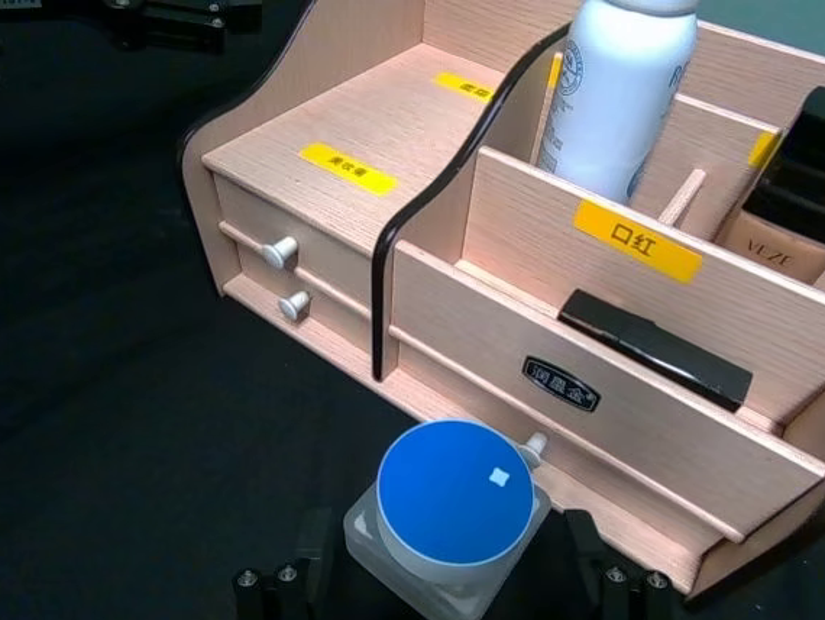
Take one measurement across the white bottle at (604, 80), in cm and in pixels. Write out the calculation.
Physical size ~ 4.3 cm
Edges: (562, 63), (671, 107)
Apparent size = sqrt((671 - 562)**2 + (107 - 63)**2) = 118 px
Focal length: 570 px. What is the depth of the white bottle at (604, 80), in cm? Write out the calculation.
Depth = focal length * physical size / apparent size = 570 * 4.3 / 118 = 20.8 cm
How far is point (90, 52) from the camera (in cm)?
48.5
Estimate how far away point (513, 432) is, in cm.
25.3
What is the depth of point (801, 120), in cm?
18.8
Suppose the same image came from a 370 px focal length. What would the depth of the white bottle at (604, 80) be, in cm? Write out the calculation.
Depth = focal length * physical size / apparent size = 370 * 4.3 / 118 = 13.5 cm
